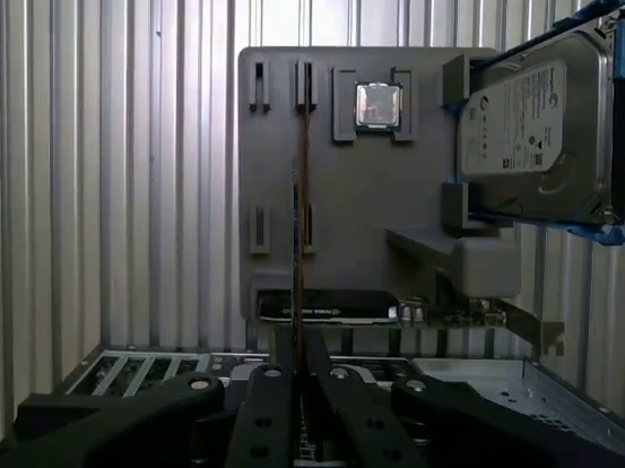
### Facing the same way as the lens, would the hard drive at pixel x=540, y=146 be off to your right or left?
right

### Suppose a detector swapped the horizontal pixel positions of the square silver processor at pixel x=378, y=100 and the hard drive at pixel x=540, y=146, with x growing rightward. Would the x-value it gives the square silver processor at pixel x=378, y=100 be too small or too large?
too large

